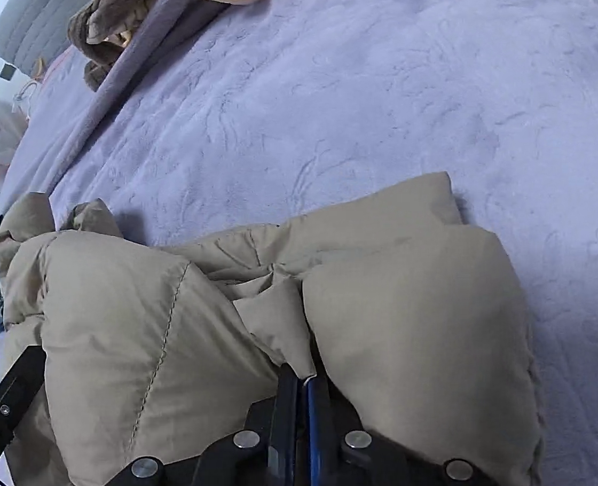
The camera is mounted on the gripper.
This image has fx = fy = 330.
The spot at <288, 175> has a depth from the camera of 184 mm.
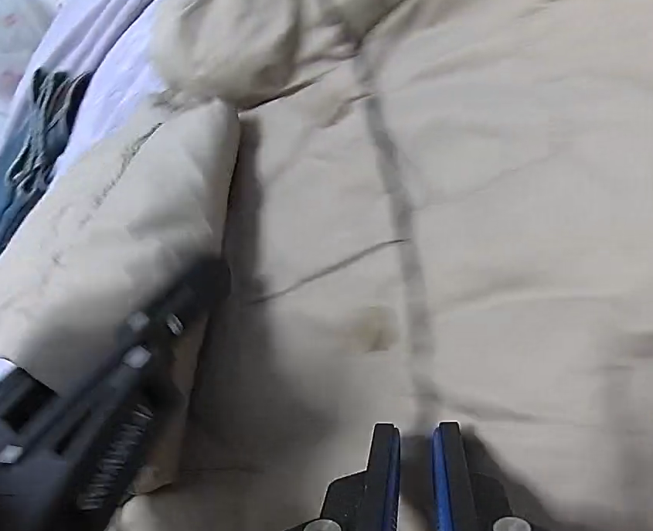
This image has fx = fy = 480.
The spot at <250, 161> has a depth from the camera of 191 mm.
